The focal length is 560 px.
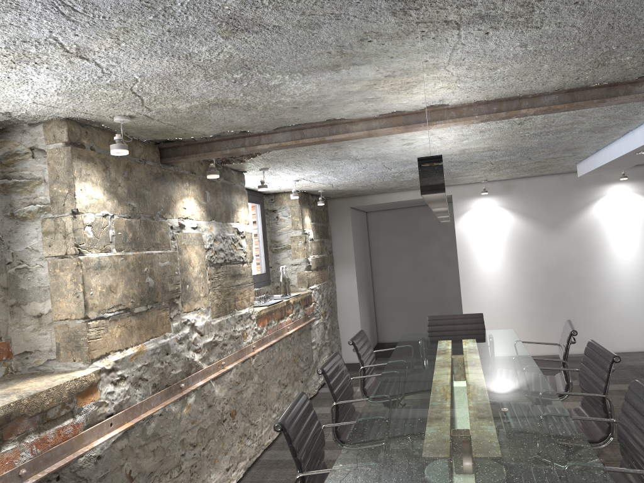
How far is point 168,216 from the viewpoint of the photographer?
314cm

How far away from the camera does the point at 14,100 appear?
2090 mm

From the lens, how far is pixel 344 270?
7234 mm

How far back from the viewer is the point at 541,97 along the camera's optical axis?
270 centimetres

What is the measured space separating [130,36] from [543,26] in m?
1.29

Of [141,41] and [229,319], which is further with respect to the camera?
[229,319]

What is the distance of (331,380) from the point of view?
3161 millimetres

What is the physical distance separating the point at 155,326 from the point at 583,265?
17.7ft

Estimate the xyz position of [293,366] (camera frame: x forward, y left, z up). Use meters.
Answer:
(5.18, 0.27, -1.16)

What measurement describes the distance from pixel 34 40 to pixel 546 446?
2.14 meters

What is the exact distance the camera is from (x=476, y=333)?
454cm

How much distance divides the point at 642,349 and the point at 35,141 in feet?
21.6

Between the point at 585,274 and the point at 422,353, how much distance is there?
11.9 ft

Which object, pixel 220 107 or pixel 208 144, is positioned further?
pixel 208 144

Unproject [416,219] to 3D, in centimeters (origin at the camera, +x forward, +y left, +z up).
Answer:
(837, -141, 33)

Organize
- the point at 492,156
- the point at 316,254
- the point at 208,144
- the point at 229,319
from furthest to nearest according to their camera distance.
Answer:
the point at 316,254
the point at 492,156
the point at 229,319
the point at 208,144

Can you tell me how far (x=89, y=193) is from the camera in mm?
2461

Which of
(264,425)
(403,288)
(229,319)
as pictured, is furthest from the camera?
(403,288)

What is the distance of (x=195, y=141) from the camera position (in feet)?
10.1

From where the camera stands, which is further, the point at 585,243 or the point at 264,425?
the point at 585,243

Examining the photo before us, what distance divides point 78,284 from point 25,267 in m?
0.27

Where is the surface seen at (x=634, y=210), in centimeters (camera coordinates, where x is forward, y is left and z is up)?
(645, -361, 35)

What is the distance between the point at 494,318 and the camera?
6813 millimetres
